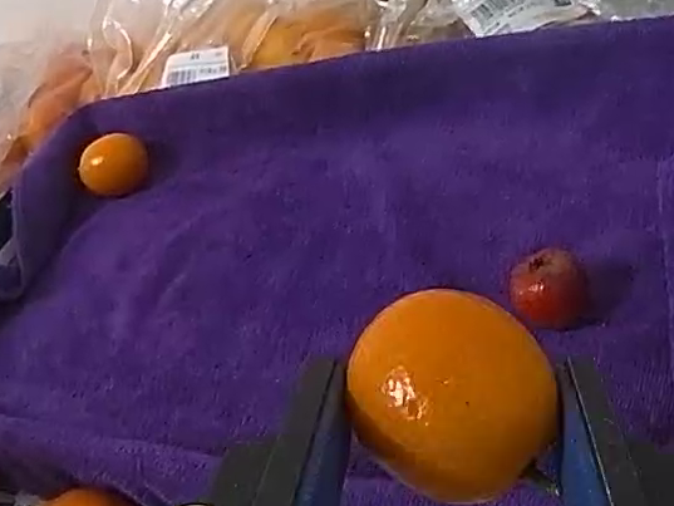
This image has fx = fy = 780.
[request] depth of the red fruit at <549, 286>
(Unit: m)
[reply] 0.21 metres.
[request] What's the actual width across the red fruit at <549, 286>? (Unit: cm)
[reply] 2 centimetres.
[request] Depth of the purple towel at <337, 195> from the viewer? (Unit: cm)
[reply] 31 centimetres.
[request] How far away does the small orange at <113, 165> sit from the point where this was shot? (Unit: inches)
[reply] 14 inches.
